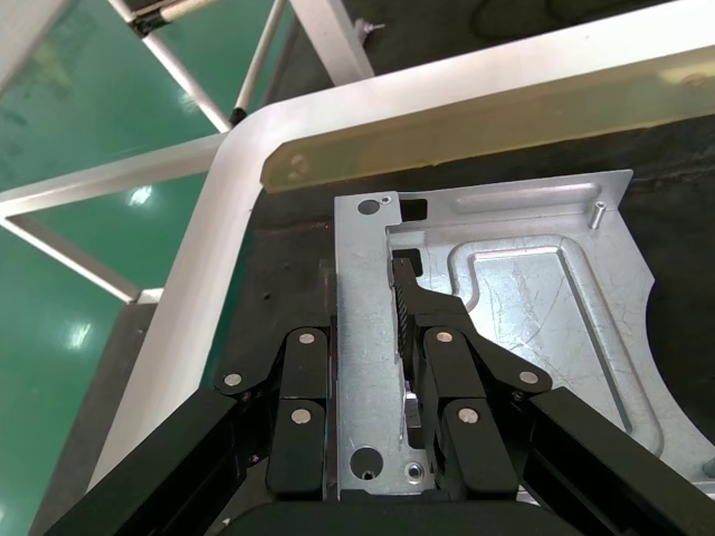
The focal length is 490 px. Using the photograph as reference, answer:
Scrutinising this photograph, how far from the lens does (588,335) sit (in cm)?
17.5

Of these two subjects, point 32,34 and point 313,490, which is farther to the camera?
point 32,34

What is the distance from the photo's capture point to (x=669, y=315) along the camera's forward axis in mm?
178

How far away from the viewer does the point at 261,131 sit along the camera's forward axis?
39.9 centimetres

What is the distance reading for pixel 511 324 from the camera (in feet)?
0.60

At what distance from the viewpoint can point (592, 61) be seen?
0.27 metres

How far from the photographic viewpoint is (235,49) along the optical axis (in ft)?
4.15

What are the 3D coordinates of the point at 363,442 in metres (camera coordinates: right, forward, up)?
(0.001, 0.126, -0.046)

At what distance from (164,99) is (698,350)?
1.12 meters

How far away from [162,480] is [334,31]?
40.0 centimetres

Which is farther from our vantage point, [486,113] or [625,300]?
[486,113]

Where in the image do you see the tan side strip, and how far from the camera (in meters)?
(533, 117), 0.241 meters

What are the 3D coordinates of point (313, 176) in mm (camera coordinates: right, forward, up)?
(-26, 280, 52)

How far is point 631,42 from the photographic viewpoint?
0.27 m

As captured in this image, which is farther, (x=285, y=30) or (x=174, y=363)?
(x=285, y=30)

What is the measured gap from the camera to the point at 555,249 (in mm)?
200

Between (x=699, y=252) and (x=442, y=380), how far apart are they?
0.14 meters

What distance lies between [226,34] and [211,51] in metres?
0.09
